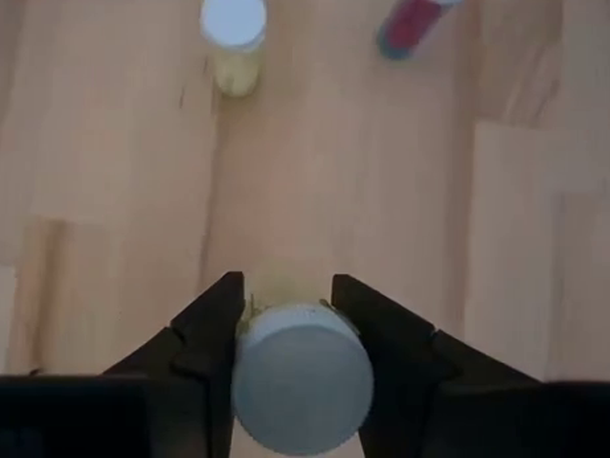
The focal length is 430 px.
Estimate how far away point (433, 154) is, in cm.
23.0
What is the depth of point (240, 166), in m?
0.226
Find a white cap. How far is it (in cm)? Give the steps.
Location: (302, 379)
Edge pixels: (232, 378), (373, 378)
Apparent size = 373 - 232 = 141 px
Real size ~ 2.4 cm
Depth = focal length * real size / apparent size = 430 * 2.4 / 141 = 7.3 cm
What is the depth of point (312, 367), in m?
0.073
